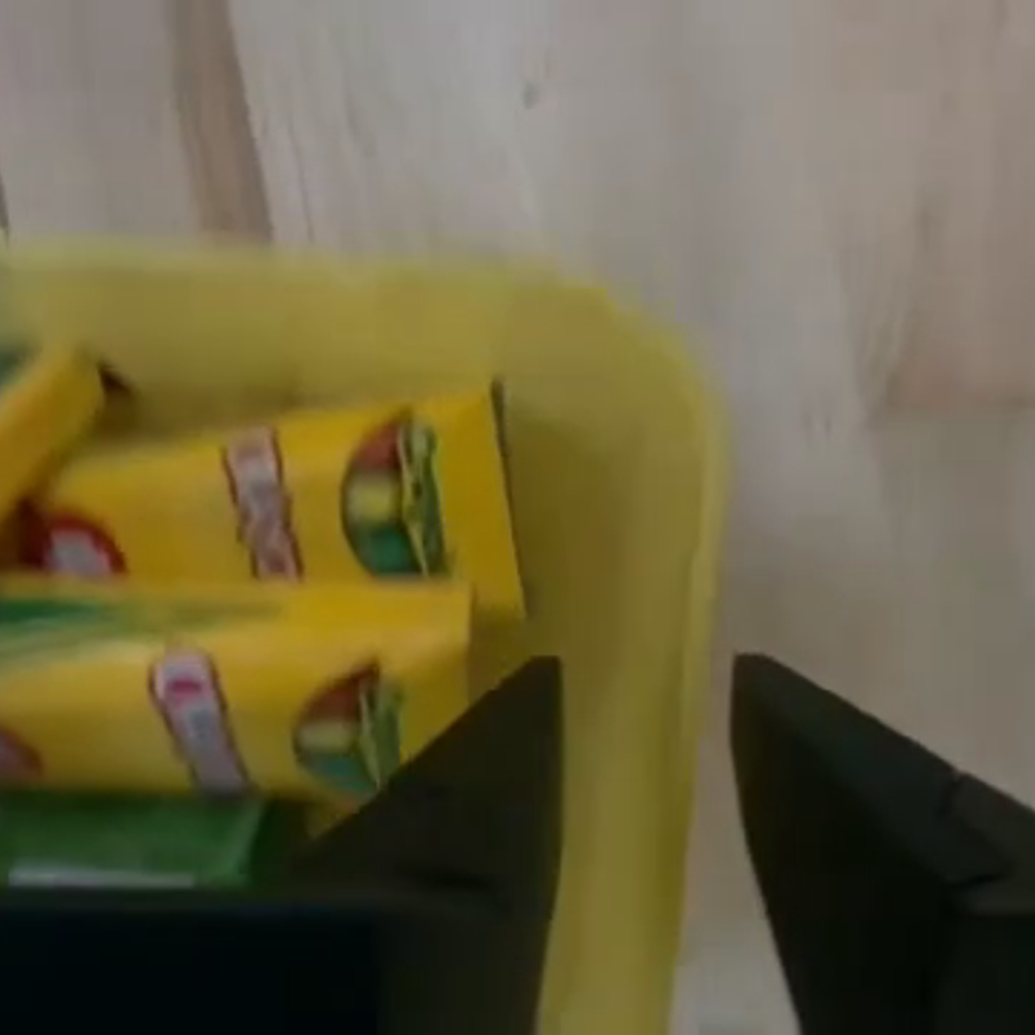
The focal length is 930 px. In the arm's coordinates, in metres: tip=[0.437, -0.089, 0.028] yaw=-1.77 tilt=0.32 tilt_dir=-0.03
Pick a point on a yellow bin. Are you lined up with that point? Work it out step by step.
Yellow bin: at (245, 329)
Where the gripper would land: (648, 644)
Error right in the picture ≈ -0.062 m
Error up in the picture ≈ 0.048 m
Picture right, in the arm's axes = (cos(yaw), sin(yaw)) = (cos(-1.77), sin(-1.77)) = (-0.198, -0.980)
Picture up, in the arm's axes = (-sin(yaw), cos(yaw)) = (0.980, -0.198)
Move = error right · picture right + error up · picture up = -0.062 · (-0.198, -0.980) + 0.048 · (0.980, -0.198) = (0.059, 0.051) m
Goal = tip + move = (0.437, -0.089) + (0.059, 0.051) = (0.496, -0.038) m
Length of the move = √(0.059² + 0.051²) = 0.078 m
Lined up (within 0.02 m)? 0.078 ≥ 0.02, so no
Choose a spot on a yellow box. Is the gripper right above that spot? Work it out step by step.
Yellow box: at (64, 685)
Where the gripper would land: (648, 644)
Error right in the picture ≈ -0.075 m
Error up in the picture ≈ -0.002 m
Picture right, in the arm's axes = (cos(yaw), sin(yaw)) = (cos(-1.77), sin(-1.77)) = (-0.198, -0.980)
Picture up, in the arm's axes = (-sin(yaw), cos(yaw)) = (0.980, -0.198)
Move = error right · picture right + error up · picture up = -0.075 · (-0.198, -0.980) + (-0.002) · (0.980, -0.198) = (0.013, 0.074) m
Goal = tip + move = (0.437, -0.089) + (0.013, 0.074) = (0.450, -0.015) m
Length of the move = √(0.013² + 0.074²) = 0.075 m
Lined up (within 0.02 m)? 0.075 ≥ 0.02, so no
